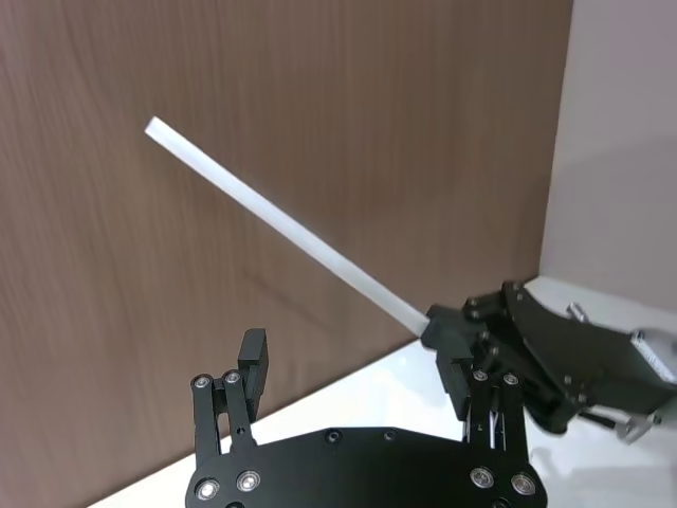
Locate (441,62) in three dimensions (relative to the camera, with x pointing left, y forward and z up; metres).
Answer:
(-0.113, 0.459, 0.217)

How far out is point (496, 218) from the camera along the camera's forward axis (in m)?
0.605

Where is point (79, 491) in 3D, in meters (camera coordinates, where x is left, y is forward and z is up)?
(0.204, 0.325, -0.183)

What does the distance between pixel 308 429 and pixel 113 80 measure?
33.8cm

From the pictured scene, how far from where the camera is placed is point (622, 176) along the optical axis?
60.4 cm

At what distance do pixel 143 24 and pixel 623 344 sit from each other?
35.5 centimetres

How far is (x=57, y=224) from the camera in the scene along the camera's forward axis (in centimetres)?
26.8

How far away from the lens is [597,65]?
0.589 m

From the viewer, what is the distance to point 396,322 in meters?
0.517

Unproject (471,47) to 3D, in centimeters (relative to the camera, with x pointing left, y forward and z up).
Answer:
(-15.4, 48.2, 24.7)

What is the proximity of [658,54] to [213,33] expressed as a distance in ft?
1.860

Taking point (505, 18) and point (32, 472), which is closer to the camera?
point (32, 472)

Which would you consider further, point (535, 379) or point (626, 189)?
point (626, 189)

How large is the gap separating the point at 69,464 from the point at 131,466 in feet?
0.159

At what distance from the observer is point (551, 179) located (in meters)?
0.681

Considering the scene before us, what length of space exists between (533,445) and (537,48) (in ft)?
1.653

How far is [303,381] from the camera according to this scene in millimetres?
443

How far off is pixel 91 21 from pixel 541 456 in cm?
48.2

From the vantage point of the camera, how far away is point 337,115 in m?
0.389

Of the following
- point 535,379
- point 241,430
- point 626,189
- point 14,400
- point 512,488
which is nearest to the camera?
point 512,488

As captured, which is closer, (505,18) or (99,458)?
(99,458)

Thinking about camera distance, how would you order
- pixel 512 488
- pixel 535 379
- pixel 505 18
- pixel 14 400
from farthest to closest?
1. pixel 505 18
2. pixel 14 400
3. pixel 535 379
4. pixel 512 488

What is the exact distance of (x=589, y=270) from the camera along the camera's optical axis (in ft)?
2.223
